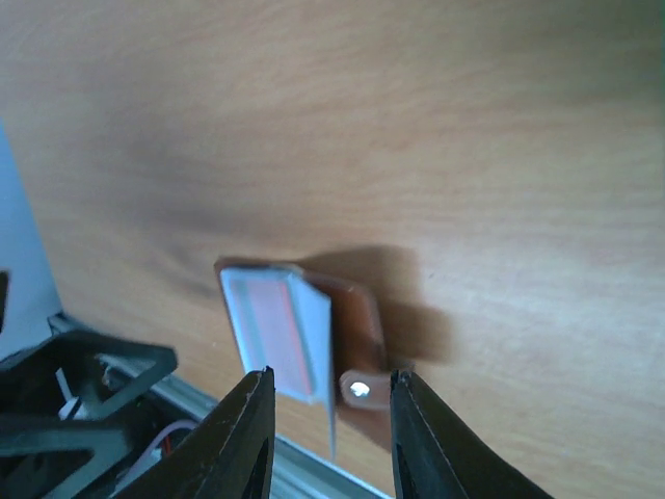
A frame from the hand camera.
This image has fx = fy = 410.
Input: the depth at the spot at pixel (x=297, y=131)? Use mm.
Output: Approximately 227 millimetres.
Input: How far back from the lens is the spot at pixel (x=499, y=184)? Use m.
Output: 0.170 metres.
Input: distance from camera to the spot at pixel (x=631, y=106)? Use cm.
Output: I'd estimate 13.6 centimetres.
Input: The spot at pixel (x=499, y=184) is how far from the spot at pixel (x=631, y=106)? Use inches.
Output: It's about 2.0 inches.
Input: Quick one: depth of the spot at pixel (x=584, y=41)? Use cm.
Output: Depth: 13.7 centimetres.
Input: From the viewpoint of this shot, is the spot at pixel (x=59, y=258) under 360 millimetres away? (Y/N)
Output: N.
